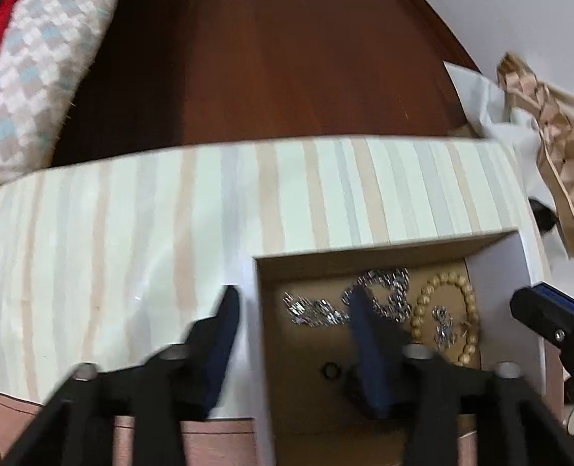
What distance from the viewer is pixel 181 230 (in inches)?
8.82

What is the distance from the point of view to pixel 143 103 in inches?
31.30

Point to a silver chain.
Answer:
(315, 309)

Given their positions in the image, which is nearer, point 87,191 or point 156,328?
point 156,328

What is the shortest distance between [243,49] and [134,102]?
39.0cm

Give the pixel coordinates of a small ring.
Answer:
(330, 370)

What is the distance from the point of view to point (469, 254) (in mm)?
216

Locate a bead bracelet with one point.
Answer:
(472, 320)

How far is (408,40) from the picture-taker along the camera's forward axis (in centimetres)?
96.3

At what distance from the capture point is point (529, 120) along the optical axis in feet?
1.807

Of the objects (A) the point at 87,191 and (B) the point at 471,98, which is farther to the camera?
(B) the point at 471,98

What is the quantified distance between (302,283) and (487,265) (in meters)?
0.143

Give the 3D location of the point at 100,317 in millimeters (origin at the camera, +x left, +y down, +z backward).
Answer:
(139, 65, -197)

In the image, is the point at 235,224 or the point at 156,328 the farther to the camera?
the point at 235,224

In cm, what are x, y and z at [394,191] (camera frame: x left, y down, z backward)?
(-9.0, -3.4, -24.8)

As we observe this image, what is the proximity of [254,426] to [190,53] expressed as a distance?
1.038m

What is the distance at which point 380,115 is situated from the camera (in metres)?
0.827

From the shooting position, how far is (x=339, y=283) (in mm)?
220

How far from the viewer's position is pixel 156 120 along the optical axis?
0.778 metres

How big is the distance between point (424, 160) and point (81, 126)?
941 millimetres

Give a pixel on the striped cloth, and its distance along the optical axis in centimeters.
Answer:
(137,233), 22.3 centimeters
